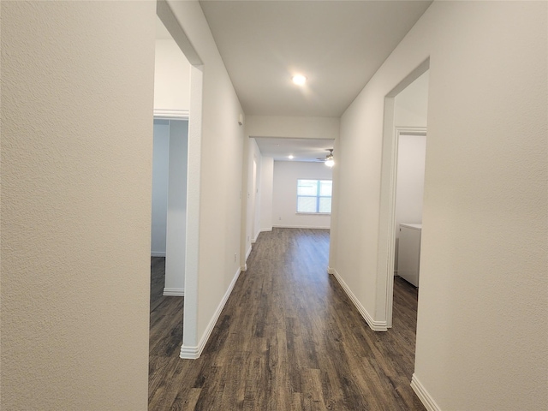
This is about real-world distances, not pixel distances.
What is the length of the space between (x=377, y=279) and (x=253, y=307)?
4.50 feet

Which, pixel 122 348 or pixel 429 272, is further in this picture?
pixel 429 272

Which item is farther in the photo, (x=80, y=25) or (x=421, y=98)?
(x=421, y=98)

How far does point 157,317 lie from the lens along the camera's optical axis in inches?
114

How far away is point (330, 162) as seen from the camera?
24.4 feet

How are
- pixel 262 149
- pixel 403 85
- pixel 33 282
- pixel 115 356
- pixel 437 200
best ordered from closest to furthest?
pixel 33 282
pixel 115 356
pixel 437 200
pixel 403 85
pixel 262 149

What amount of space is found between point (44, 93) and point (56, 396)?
765 mm

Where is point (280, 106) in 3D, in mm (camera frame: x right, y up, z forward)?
(92, 1422, 4164)

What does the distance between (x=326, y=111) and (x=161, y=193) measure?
3424 millimetres

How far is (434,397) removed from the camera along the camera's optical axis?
5.47 ft

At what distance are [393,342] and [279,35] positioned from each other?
2.76 meters

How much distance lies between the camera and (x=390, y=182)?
9.07 feet

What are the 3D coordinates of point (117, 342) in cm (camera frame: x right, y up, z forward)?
(-57, -50, 105)

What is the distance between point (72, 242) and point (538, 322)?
1.53 meters

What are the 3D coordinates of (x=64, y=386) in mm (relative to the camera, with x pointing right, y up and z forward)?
(-563, -487, 779)

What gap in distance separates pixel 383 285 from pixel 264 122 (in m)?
3.08

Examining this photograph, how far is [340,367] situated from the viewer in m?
2.13

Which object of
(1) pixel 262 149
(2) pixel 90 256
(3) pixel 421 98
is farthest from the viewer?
(1) pixel 262 149

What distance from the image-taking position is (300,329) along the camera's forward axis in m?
2.75

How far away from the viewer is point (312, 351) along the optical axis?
2.35 m

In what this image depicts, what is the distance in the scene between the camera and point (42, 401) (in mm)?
705

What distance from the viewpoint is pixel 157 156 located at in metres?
5.69

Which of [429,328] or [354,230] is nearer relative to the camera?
[429,328]
